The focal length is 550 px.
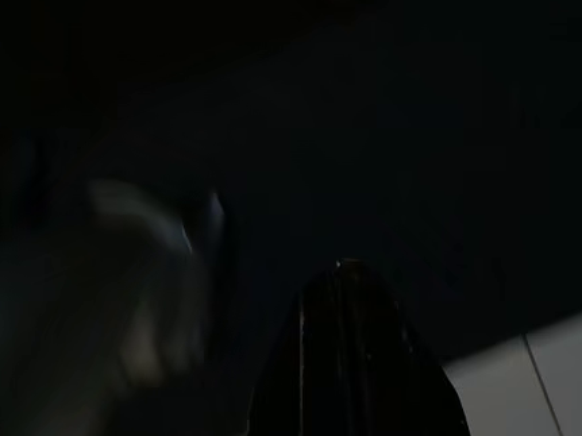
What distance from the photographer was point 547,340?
614 mm

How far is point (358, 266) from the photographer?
3.89 inches

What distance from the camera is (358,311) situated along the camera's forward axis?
0.286ft

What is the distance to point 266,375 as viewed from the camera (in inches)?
3.25
